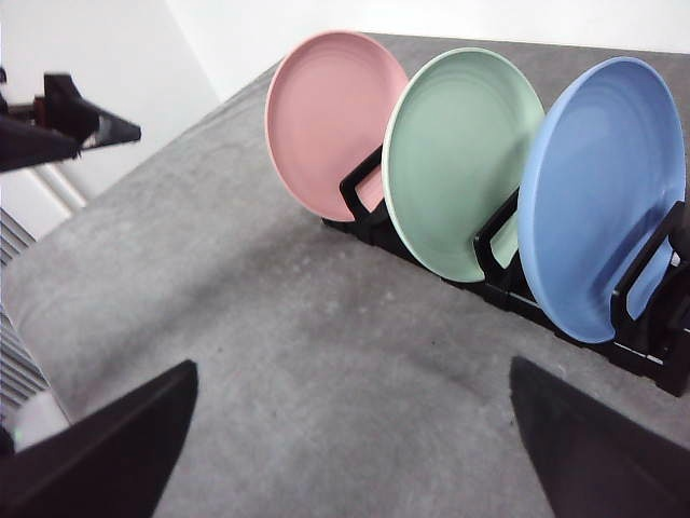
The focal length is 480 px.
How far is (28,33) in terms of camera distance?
1.238 m

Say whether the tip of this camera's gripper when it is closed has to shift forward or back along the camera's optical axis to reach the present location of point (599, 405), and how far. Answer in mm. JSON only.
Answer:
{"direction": "back", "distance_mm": 29}

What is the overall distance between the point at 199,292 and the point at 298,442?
25.5cm

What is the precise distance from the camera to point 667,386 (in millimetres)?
351

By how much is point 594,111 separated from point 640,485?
33.1cm

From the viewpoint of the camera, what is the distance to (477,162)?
0.453 m

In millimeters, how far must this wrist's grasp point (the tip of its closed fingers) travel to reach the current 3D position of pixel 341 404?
314

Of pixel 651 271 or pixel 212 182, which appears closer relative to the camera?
pixel 651 271

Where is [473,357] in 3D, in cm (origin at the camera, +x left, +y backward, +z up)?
(-10.3, -41.6, -8.6)

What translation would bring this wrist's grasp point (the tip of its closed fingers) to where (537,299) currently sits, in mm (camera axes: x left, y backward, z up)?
(-120, -198, 2)

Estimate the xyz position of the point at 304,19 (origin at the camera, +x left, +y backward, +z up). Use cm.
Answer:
(10.9, -108.7, 52.9)

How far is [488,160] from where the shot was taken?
46.0 cm

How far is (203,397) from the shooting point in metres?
0.478

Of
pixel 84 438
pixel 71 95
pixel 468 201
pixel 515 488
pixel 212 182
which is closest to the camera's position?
pixel 84 438

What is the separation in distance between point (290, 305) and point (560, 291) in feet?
0.917

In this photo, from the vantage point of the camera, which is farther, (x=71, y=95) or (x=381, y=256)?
(x=381, y=256)

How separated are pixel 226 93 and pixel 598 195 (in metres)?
1.465

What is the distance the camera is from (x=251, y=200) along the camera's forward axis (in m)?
0.694

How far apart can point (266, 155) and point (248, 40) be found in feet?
2.356

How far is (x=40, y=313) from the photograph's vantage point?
2.183 feet

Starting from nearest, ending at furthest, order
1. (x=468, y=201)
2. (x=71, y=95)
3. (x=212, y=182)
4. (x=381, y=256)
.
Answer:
(x=71, y=95) → (x=468, y=201) → (x=381, y=256) → (x=212, y=182)

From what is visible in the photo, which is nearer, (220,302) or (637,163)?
(637,163)

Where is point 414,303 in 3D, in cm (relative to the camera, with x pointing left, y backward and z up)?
(-6.0, -47.7, -4.6)

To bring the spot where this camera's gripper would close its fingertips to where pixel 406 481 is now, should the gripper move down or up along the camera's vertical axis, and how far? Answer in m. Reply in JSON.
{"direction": "down", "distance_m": 0.136}

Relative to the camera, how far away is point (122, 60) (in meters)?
1.407

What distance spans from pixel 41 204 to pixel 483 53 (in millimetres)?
1424

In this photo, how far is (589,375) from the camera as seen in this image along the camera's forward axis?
0.380m
